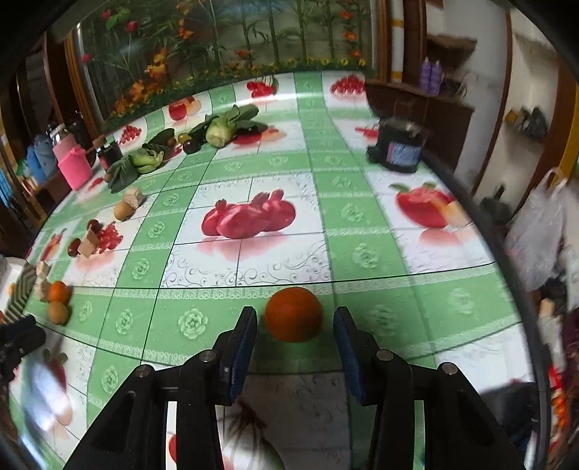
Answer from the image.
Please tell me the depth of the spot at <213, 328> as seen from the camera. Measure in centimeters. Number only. 13.5
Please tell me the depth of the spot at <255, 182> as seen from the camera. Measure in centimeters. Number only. 23.3
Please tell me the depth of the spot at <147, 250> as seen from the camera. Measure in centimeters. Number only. 18.5
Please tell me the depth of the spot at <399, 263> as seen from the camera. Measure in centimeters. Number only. 15.5
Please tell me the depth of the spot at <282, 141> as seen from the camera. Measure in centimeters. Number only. 30.0
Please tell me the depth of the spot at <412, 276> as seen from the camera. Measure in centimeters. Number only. 14.7
